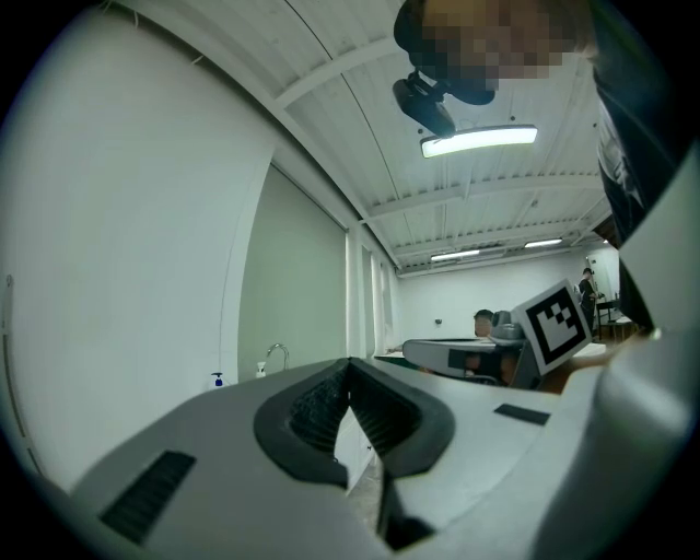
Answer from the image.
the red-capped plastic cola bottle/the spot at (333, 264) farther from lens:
Not visible.
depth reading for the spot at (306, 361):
1.4 m.
